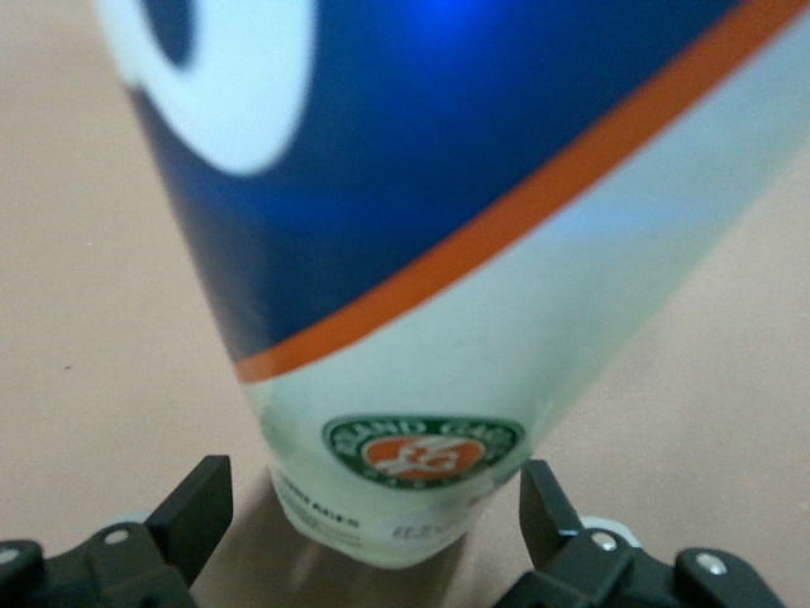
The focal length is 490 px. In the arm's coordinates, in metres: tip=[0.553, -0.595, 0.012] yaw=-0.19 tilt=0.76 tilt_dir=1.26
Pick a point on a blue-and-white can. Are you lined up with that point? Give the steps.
Blue-and-white can: pixel (432, 252)
Going straight down, the gripper lands at: (378, 495)
Offset right in the image ≈ 0.005 m
Offset up in the image ≈ 0.013 m
Image right, in the arm's axes = (cos(yaw), sin(yaw)) = (cos(-0.19), sin(-0.19)) = (0.982, -0.189)
Image up, in the arm's axes = (-sin(yaw), cos(yaw)) = (0.189, 0.982)
Move = offset right × image right + offset up × image up = 0.005 × (0.982, -0.189) + 0.013 × (0.189, 0.982) = (0.007, 0.012) m
Target = tip + move = (0.553, -0.595) + (0.007, 0.012) = (0.560, -0.583) m
Distance to move = √(0.007² + 0.012²) = 0.014 m
Lined up (within 0.02 m)? 0.014 < 0.02, so yes
